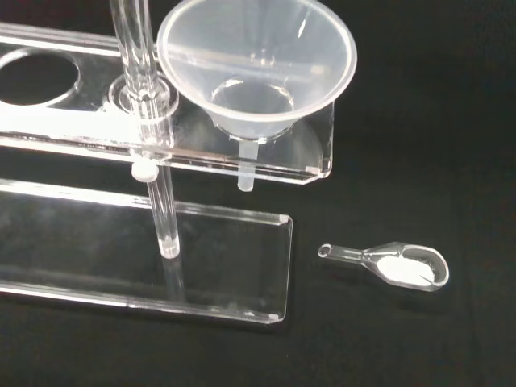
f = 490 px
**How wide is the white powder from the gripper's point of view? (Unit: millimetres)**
20 millimeters

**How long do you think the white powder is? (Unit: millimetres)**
46 millimeters

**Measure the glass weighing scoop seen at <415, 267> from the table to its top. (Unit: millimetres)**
17 millimeters

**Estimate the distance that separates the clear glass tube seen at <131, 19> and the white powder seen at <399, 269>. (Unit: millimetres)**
292 millimeters

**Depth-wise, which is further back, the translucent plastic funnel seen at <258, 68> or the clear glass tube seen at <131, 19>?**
the translucent plastic funnel

